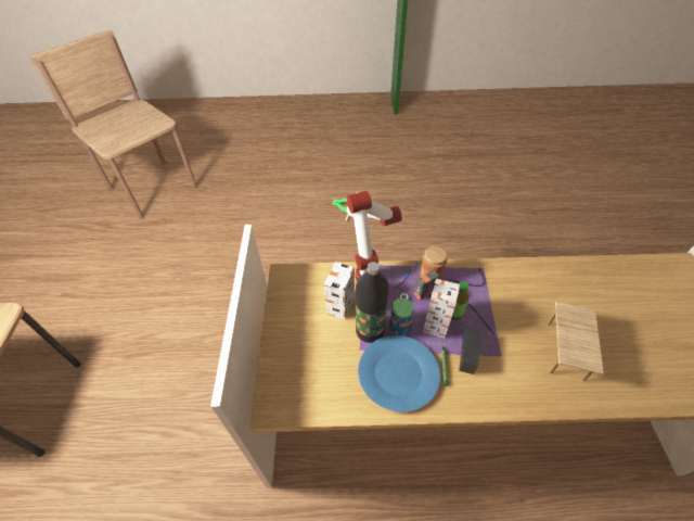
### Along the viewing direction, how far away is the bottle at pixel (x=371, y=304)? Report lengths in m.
1.11 metres

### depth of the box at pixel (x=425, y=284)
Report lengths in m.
1.32 metres

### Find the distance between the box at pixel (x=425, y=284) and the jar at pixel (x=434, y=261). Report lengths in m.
0.08 metres

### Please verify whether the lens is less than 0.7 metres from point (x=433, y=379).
No

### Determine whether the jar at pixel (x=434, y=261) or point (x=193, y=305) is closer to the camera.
The jar at pixel (x=434, y=261)

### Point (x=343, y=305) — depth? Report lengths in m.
1.27 metres

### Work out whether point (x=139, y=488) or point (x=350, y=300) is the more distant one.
Point (x=139, y=488)

